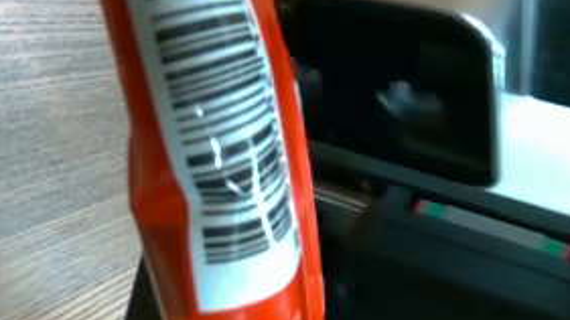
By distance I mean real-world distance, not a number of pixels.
Query: Give an estimate of the distance between pixel (161, 21) and pixel (489, 5).
Result: About 42 millimetres
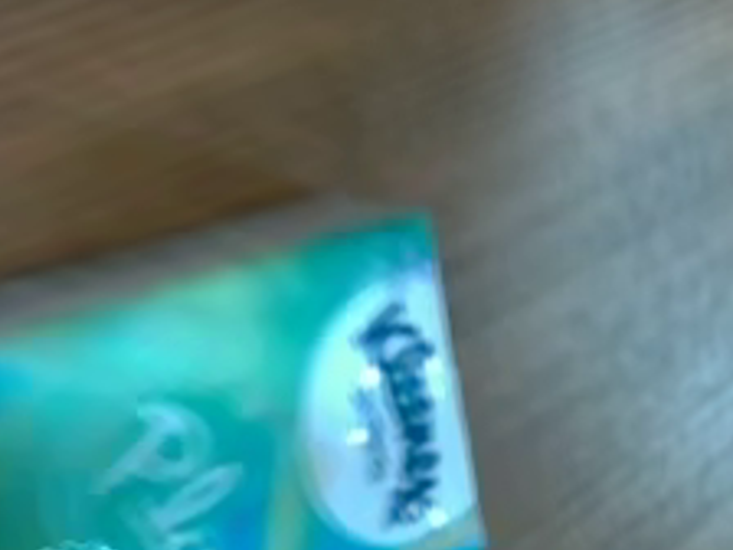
Query: Give an estimate of the distance between pixel (289, 358) and pixel (417, 502).
Result: About 28 millimetres
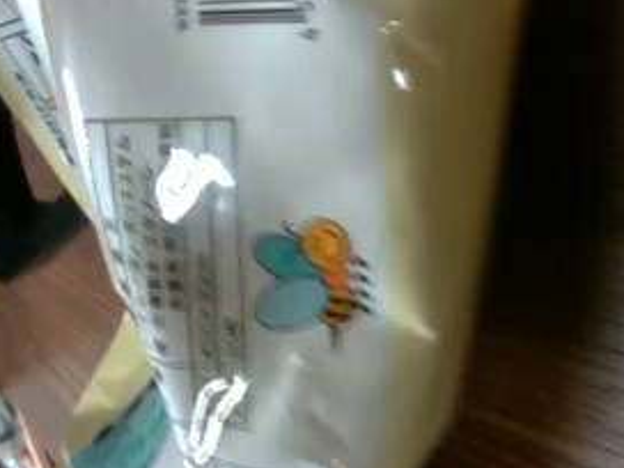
Query: Give an estimate of the distance between pixel (363, 457) and pixel (150, 427).
Result: About 79 millimetres
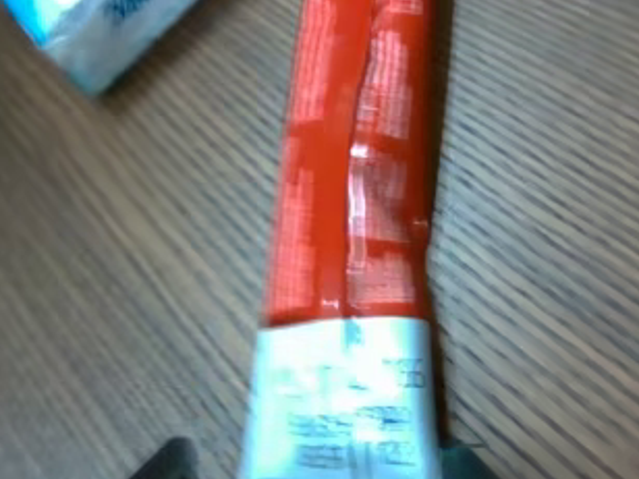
Query: Give an estimate of the distance between pixel (98, 36) and pixel (503, 287).
Result: About 106 millimetres
